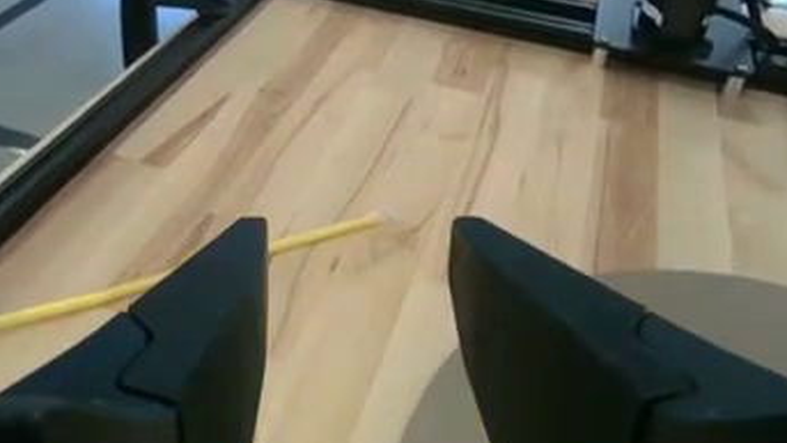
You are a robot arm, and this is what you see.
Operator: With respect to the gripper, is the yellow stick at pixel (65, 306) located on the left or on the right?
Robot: left
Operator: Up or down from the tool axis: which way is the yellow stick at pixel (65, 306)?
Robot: down
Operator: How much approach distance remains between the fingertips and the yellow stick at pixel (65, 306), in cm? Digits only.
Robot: 24.4
